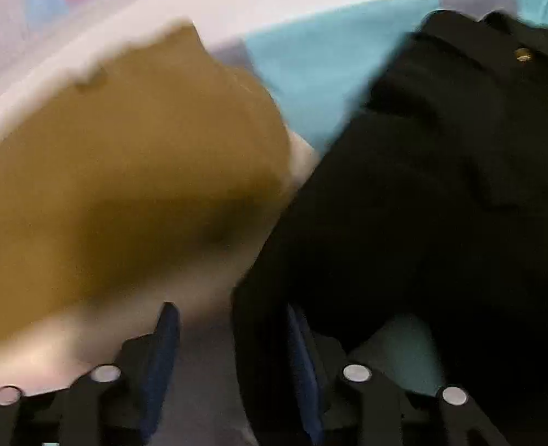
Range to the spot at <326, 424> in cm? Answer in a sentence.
I'd estimate 6.5 cm.
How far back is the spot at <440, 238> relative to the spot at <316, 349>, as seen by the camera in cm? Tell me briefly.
Roughly 7.7 cm farther from the camera.
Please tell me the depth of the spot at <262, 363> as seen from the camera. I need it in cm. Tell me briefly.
About 11.0 cm from the camera.
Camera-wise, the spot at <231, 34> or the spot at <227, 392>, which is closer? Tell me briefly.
The spot at <227, 392>.
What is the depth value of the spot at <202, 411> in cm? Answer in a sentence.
It's roughly 14.9 cm from the lens.
